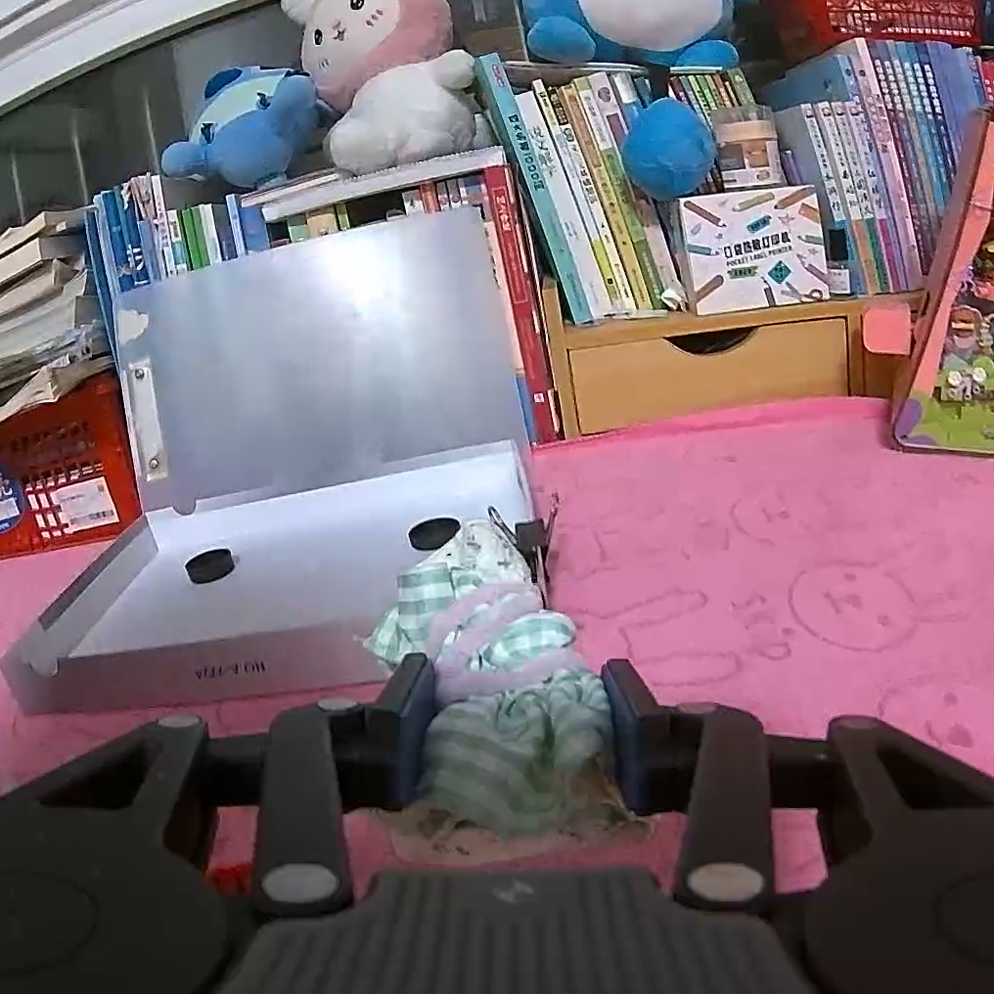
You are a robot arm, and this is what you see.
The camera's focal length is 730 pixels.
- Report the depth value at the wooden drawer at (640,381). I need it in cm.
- 56.4 cm
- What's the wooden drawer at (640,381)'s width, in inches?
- 2.4 in
